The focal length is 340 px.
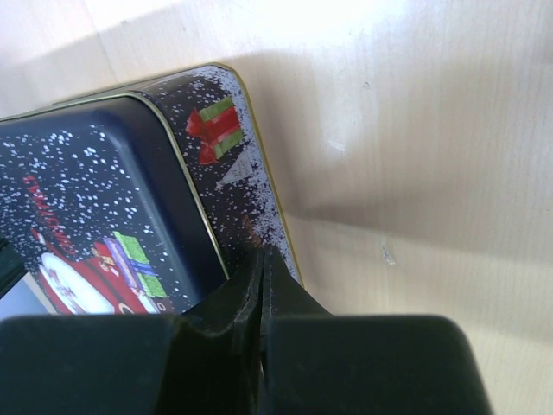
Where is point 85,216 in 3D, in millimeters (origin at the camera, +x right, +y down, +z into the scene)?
(-77, 3, 136)

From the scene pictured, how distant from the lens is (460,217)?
0.12 meters

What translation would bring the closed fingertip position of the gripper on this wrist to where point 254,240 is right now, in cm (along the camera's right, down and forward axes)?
(-0.5, -0.6, 0.2)

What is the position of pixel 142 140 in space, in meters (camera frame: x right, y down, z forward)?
(-0.042, -0.022, 0.106)

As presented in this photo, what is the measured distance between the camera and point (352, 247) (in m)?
0.16

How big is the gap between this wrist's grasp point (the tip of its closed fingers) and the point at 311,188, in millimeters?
35

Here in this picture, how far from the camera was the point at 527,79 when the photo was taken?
0.300ft

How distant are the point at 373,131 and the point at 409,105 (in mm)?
15

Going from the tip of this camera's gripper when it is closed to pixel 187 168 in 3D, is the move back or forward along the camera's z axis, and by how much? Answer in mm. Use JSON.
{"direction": "back", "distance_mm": 31}

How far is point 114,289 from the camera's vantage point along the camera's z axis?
15.8 cm

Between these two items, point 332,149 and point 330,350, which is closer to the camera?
point 330,350

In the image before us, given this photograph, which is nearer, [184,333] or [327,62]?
[184,333]

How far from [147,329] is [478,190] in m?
0.12

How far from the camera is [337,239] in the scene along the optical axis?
159 millimetres

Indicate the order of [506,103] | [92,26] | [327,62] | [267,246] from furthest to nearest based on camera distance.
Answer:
[92,26], [267,246], [327,62], [506,103]

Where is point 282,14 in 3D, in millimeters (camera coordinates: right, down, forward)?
(2, -67, 117)

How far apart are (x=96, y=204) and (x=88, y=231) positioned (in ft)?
0.07

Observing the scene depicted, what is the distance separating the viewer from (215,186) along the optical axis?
0.426ft

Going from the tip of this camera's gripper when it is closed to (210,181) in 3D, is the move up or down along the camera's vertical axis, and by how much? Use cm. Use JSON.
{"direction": "up", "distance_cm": 3.0}

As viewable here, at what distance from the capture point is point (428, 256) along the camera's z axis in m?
0.14

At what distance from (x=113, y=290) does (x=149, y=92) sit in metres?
0.10

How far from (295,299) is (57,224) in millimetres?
126

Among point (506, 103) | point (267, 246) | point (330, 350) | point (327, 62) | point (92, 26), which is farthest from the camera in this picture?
point (92, 26)

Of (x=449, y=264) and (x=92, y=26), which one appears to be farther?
(x=92, y=26)

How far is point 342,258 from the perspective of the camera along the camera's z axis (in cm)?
16.4

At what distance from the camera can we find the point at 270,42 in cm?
12.5

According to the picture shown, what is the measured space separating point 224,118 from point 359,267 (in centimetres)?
9.1
